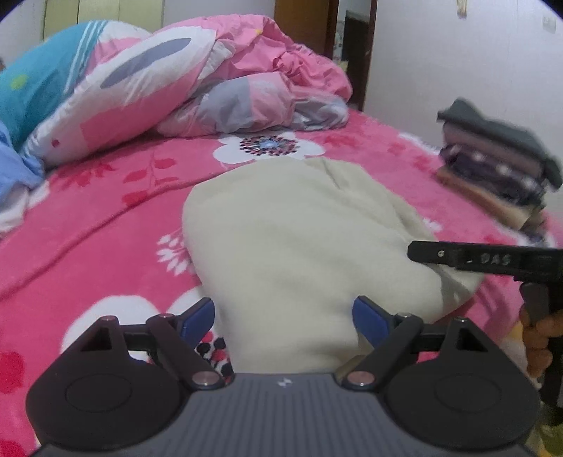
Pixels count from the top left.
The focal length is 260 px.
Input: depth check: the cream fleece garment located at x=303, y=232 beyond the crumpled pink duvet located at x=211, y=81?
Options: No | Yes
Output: No
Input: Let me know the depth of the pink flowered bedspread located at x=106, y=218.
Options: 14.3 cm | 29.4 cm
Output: 29.4 cm
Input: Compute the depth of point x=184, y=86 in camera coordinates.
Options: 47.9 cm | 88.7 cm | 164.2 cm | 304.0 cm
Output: 47.9 cm
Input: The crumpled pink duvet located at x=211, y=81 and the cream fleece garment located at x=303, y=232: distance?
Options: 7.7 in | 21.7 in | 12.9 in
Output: 21.7 in
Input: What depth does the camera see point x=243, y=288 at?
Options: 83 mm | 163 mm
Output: 163 mm
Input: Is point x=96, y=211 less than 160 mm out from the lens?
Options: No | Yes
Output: No
